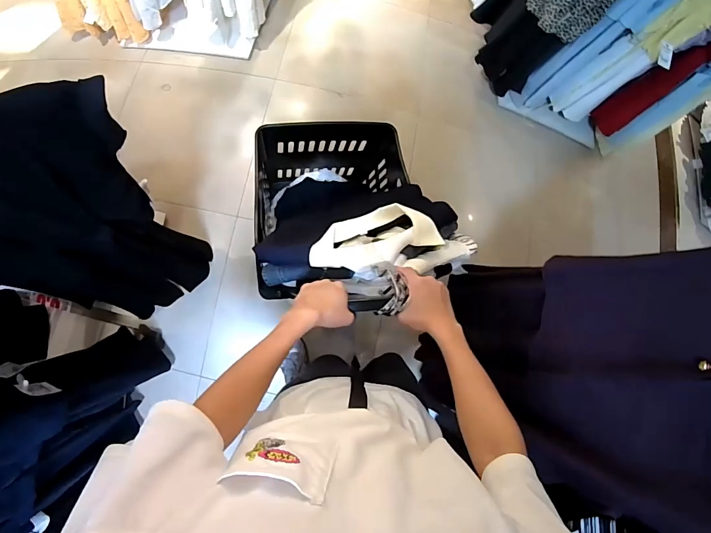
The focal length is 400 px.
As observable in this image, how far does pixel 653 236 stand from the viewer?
1842 mm

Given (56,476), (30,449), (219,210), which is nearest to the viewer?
(30,449)

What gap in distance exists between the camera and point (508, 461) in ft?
1.238

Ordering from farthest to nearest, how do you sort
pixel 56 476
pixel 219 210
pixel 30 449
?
pixel 219 210
pixel 56 476
pixel 30 449

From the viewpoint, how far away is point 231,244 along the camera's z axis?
139.1 centimetres

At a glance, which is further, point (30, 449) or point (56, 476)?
point (56, 476)

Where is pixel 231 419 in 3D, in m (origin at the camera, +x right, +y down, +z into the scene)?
(-0.136, 0.172, 0.415)

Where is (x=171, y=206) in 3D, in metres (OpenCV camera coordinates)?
(-0.659, -0.226, 1.344)

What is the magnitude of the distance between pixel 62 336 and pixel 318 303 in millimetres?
1249

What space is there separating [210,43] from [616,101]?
1758 mm

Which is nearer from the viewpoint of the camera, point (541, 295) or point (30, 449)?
point (30, 449)

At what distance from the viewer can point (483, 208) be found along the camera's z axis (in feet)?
5.487

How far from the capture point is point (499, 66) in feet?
4.613

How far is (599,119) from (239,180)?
1.636m

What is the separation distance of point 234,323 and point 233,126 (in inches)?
29.70

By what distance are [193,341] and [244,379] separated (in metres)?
0.997

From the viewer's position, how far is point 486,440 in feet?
1.398

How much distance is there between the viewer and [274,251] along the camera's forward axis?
0.762 m

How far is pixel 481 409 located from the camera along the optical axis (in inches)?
17.88

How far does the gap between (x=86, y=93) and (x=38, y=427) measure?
503 mm

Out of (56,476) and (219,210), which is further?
(219,210)

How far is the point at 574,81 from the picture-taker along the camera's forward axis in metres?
1.348

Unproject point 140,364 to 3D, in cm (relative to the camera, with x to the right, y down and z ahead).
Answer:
(-65.1, 30.0, 108.2)
